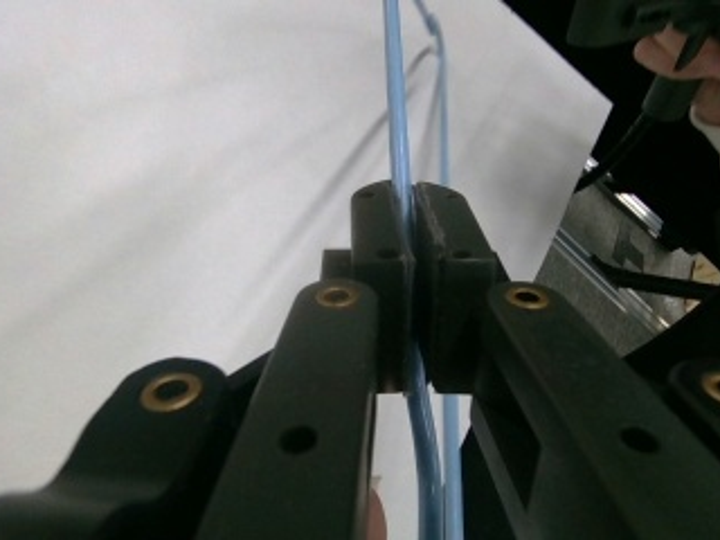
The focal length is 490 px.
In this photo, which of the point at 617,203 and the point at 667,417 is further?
the point at 617,203

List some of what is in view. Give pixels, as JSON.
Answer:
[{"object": "wire", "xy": [401, 136]}]

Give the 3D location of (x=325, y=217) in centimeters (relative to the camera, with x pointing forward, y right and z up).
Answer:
(25.2, -1.8, 2.7)

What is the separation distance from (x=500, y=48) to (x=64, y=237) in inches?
13.67

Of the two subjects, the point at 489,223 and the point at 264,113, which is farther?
the point at 489,223

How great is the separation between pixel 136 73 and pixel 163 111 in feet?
0.077

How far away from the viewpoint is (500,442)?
7.8 centimetres

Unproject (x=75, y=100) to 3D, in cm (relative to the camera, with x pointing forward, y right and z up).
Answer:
(21.8, -12.5, 7.5)

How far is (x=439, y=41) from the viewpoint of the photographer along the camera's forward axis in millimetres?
355

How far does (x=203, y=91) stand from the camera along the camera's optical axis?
25.0cm

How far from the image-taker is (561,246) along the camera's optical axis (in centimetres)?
130.8

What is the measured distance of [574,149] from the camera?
0.378 meters

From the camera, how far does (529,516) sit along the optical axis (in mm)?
67

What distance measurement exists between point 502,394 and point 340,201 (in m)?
0.193

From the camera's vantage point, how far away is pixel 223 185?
23.4 cm

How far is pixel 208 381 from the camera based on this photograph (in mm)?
65

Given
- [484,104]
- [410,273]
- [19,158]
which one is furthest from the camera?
[484,104]
